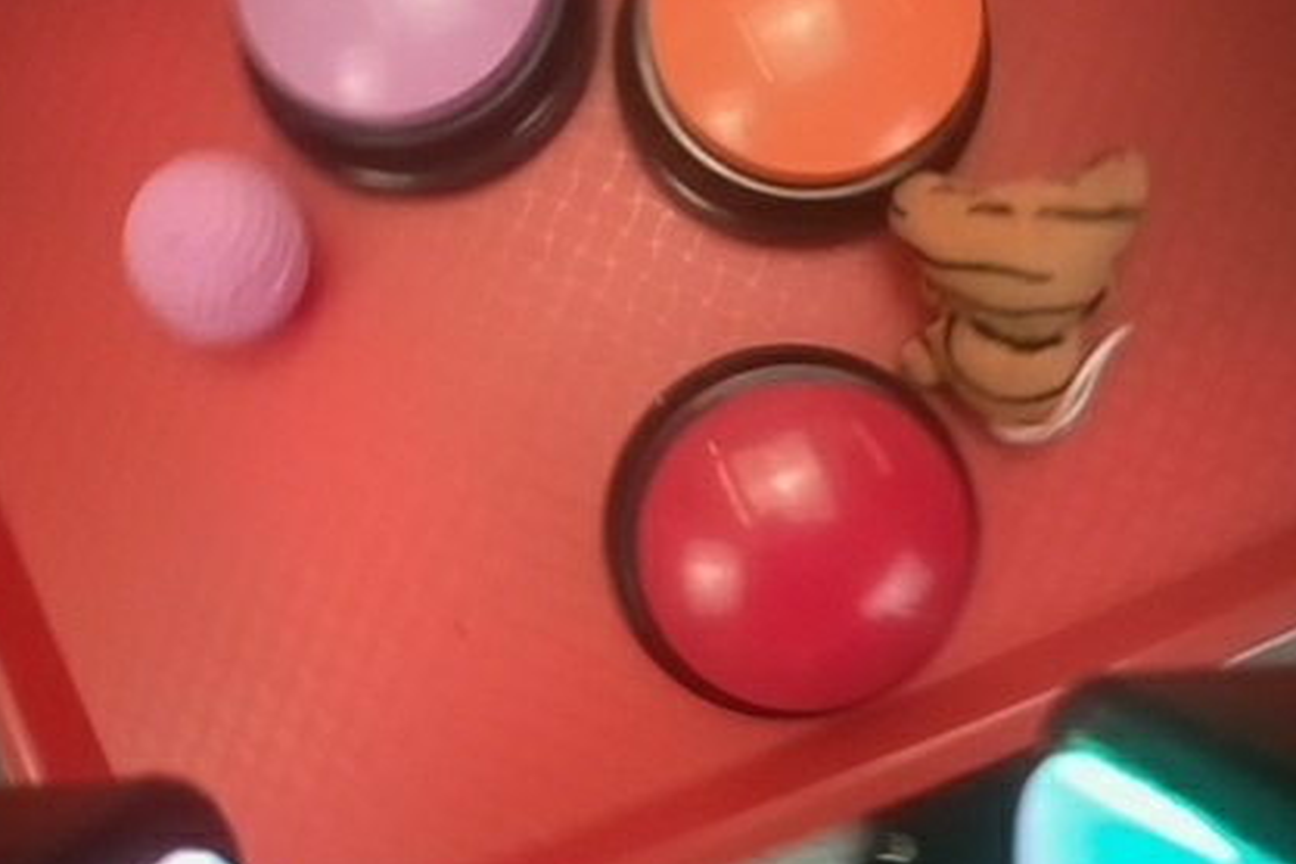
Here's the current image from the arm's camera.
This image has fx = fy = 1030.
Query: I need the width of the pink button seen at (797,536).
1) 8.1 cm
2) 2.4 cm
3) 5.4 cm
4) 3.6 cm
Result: 1
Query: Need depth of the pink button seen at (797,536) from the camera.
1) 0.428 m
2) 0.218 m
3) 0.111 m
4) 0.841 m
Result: 2
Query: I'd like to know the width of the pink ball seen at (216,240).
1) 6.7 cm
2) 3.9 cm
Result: 2
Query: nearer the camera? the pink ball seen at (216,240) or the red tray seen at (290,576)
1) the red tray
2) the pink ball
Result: 2
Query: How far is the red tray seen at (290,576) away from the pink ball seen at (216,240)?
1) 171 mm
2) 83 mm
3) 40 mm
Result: 2
